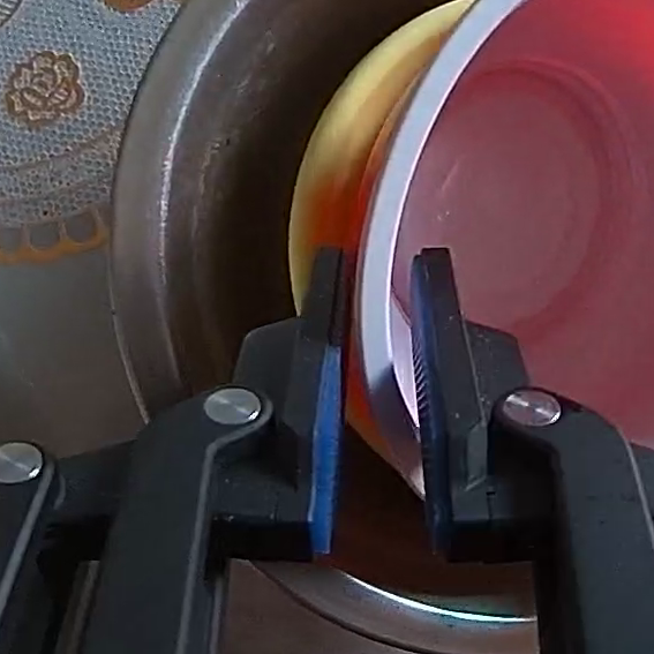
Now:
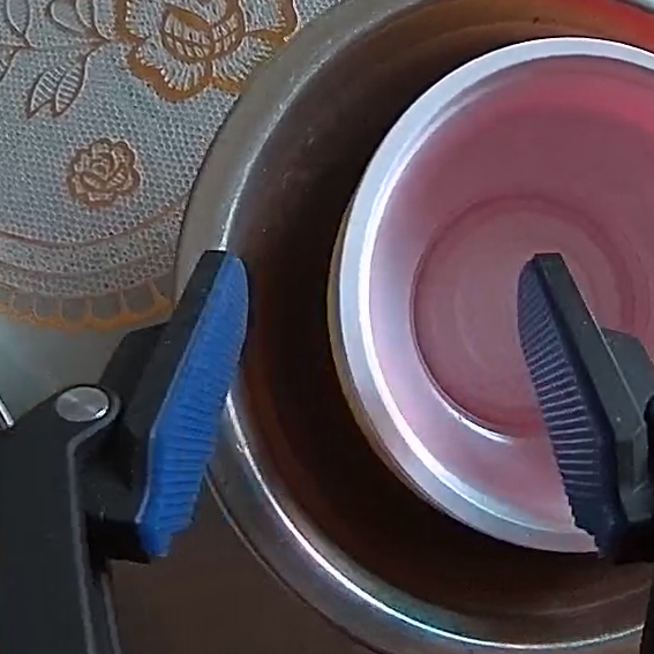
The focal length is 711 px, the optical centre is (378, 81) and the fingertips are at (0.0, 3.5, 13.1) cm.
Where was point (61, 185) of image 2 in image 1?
out of view
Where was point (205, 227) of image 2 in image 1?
[148, 144]
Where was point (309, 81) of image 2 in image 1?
out of view
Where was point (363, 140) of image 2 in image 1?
[330, 45]
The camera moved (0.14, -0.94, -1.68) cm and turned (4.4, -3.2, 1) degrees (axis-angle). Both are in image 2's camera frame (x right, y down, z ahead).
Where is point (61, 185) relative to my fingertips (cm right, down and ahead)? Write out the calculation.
Match in image 1: out of view, so can't triangulate
Estimated depth ≈ 19.0 cm
Right of the camera ≈ -9.2 cm
Down from the camera ≈ 3.0 cm
Offset = (right, down, depth) - fingertips = (-9.2, 3.0, 19.0) - (0.0, 3.5, 13.1) = (-9.2, -0.5, 5.9) cm
If I closed now, would that point be between the fingertips? no
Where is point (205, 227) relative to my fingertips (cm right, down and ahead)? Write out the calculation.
Match in image 1: (148, 144)
Lens distortion: too large to triangulate
Estimated depth ≈ 14.0 cm
Right of the camera ≈ -3.5 cm
Down from the camera ≈ 3.0 cm
Offset = (right, down, depth) - fingertips = (-3.5, 3.0, 14.0) - (0.0, 3.5, 13.1) = (-3.5, -0.5, 0.9) cm
If I closed now, would that point be between the fingertips? maybe
